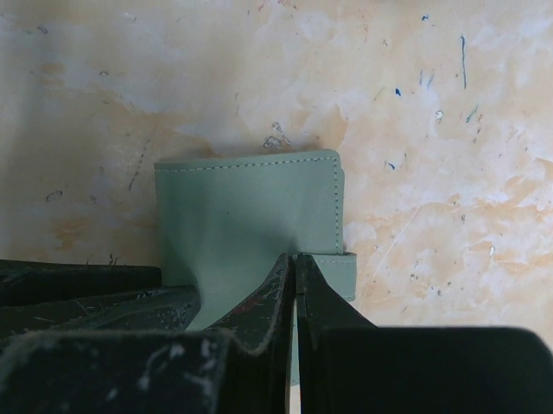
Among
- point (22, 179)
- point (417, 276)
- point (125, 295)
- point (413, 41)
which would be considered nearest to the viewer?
point (125, 295)

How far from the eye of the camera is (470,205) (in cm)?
19.2

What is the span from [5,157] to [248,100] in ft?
0.296

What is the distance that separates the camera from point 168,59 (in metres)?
0.146

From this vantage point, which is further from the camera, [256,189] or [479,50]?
[479,50]

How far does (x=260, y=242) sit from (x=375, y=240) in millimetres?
62

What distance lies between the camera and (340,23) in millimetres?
158

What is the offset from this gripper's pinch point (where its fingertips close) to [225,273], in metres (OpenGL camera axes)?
(-0.029, -0.006, -0.006)

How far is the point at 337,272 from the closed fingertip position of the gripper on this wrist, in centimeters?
2.6

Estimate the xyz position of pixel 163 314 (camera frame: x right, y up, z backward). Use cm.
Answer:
(-3.8, -3.7, -13.1)

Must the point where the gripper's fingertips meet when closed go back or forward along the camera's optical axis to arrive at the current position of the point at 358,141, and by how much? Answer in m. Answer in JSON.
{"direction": "forward", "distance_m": 0.022}

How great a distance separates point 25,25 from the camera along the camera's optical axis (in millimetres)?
135

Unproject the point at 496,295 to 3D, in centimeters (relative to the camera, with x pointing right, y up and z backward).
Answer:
(13.0, -5.2, -20.8)

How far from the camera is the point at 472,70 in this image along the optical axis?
0.580ft

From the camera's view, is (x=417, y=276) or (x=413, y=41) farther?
(x=417, y=276)

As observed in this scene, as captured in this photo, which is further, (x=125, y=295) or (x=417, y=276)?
(x=417, y=276)

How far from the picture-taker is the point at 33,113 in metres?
0.140

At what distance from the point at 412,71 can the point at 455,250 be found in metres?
0.097

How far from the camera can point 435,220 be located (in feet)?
0.617

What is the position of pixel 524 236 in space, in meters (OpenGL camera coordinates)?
(0.145, -0.017, -0.205)

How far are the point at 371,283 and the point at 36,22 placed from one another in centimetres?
17.4

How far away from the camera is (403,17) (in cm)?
16.4

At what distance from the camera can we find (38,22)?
0.135 m

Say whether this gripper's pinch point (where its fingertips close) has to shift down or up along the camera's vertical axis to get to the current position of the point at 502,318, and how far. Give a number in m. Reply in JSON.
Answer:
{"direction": "down", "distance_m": 0.046}

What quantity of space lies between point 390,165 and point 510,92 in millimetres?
78

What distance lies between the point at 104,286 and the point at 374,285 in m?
0.123

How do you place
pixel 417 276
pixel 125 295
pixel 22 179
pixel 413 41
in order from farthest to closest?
pixel 417 276 → pixel 413 41 → pixel 22 179 → pixel 125 295
